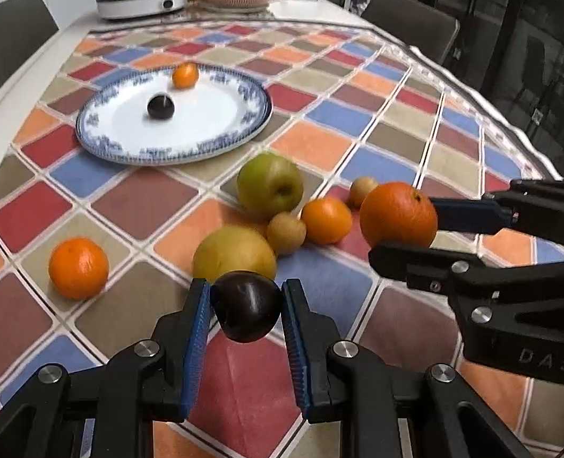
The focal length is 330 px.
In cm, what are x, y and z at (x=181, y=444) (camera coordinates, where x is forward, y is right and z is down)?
(13.7, -4.8, 11.3)

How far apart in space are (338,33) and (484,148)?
1.493ft

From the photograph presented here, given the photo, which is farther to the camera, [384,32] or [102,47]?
[384,32]

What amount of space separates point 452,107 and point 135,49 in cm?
55.2

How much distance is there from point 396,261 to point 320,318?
0.06 metres

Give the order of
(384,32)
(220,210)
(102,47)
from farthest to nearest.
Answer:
(384,32)
(102,47)
(220,210)

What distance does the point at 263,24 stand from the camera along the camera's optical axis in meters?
0.63

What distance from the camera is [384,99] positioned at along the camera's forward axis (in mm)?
422

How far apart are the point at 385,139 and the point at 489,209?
0.727 feet

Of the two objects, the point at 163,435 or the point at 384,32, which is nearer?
the point at 163,435

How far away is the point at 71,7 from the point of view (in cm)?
126.1

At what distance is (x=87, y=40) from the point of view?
1.682 feet

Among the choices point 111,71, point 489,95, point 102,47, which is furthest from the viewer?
point 489,95

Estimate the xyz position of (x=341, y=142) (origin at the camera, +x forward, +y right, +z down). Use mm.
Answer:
(328, 63, -89)

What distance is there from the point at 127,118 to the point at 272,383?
0.30 metres

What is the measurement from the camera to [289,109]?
0.36 meters

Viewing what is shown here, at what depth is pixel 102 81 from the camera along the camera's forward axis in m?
0.38

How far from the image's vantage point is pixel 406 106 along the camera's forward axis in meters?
0.42

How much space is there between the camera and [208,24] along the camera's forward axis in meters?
0.60

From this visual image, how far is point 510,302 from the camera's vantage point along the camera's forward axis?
96 millimetres

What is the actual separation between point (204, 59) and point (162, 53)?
8.3 centimetres

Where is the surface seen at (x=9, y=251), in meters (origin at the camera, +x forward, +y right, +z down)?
(0.189, -0.210, 0.022)

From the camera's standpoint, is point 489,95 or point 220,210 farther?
point 489,95
